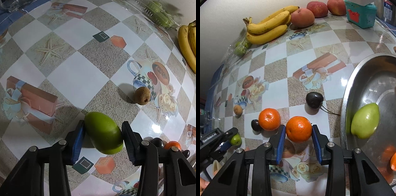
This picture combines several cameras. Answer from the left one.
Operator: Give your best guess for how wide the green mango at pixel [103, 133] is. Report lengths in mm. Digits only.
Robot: 33
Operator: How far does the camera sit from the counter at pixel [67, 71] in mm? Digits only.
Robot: 133
